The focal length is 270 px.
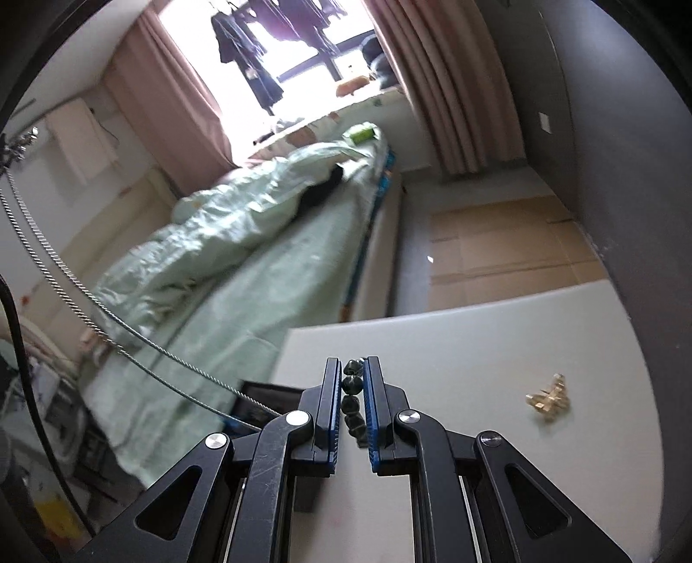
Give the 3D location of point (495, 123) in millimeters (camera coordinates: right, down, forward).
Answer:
(789, -949, 1052)

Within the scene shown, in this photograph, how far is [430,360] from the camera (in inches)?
10.25

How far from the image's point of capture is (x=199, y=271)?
2.361ft

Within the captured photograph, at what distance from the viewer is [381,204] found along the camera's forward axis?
94.7 centimetres

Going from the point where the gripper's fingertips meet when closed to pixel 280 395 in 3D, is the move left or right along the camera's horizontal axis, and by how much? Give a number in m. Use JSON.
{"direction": "left", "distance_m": 0.073}

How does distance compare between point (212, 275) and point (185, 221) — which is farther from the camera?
point (185, 221)

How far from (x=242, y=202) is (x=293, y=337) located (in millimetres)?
924

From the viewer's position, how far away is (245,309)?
49.4 centimetres

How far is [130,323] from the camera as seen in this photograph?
711mm

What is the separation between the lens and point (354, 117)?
52.64 inches

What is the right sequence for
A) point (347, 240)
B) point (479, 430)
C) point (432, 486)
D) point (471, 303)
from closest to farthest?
point (432, 486), point (479, 430), point (347, 240), point (471, 303)

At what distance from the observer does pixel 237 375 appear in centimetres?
37.0

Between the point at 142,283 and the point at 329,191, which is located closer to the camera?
the point at 329,191

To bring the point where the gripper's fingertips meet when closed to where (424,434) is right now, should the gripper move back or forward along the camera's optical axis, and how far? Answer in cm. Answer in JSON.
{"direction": "back", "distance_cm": 6.2}

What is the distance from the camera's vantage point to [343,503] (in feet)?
0.623

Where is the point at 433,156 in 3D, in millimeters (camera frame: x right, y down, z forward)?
(475, -805, 1314)

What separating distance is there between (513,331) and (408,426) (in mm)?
221

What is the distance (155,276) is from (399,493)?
0.978 metres

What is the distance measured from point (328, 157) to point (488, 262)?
661mm

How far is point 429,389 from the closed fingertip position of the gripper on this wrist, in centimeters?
14.2

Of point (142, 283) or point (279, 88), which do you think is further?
point (279, 88)

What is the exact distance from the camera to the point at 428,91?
1.017 metres

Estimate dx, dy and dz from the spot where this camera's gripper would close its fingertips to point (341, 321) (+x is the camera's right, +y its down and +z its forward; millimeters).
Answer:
(-18, 8, 404)

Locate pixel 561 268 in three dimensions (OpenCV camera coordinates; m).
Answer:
(0.728, -0.103, 0.700)

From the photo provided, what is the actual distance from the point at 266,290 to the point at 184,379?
0.802 ft

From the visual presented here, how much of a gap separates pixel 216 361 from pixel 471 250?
0.950 meters

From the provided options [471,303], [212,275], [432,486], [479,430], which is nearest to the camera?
[432,486]
